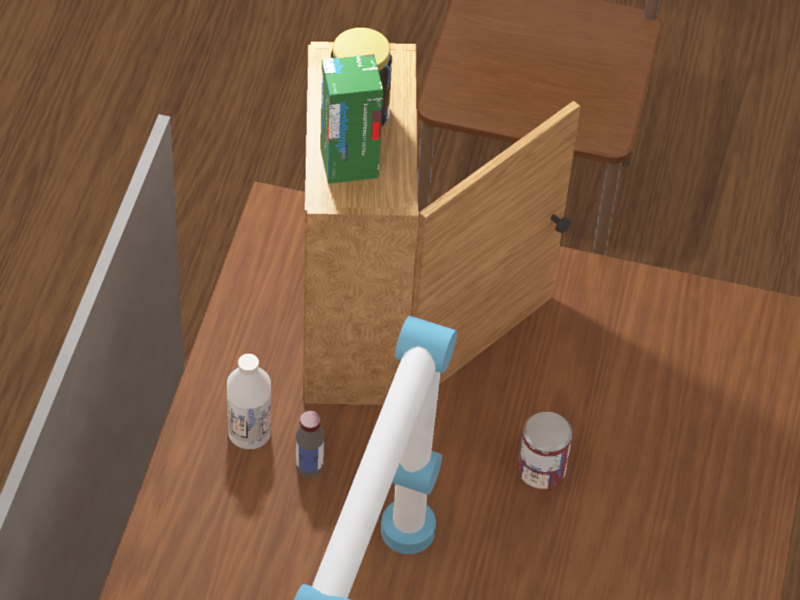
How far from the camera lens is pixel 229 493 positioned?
3.566m

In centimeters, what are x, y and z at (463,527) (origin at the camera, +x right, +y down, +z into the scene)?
(9.6, 34.4, 354.6)

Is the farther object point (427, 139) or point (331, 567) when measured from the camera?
point (427, 139)

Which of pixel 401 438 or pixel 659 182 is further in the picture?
pixel 659 182

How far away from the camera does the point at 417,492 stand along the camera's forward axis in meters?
3.409

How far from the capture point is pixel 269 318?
12.375 ft

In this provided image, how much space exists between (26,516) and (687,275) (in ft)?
3.766

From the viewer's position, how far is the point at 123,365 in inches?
155.15

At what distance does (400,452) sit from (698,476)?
707 millimetres

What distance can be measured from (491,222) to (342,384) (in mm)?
369

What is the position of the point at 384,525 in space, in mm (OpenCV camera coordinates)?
(-23, 337, 3502)

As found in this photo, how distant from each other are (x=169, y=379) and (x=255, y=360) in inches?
34.32

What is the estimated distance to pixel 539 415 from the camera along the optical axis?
3.543 metres

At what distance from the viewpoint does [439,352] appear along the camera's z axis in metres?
3.149

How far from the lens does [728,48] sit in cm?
544.2

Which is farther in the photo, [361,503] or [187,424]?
[187,424]

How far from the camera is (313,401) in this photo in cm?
366.9

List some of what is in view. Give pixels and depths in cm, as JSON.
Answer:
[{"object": "box", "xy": [350, 118], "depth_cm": 323.6}, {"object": "bottle", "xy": [309, 445], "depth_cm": 352.0}]
